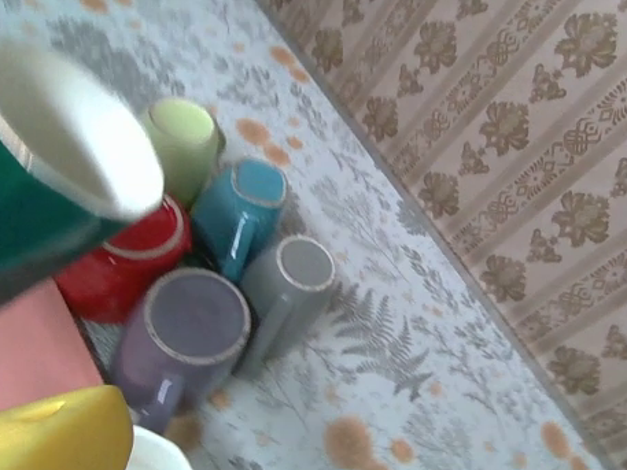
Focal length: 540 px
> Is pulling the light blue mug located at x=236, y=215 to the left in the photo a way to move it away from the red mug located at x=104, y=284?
no
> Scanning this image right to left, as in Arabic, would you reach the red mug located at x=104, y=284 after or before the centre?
after
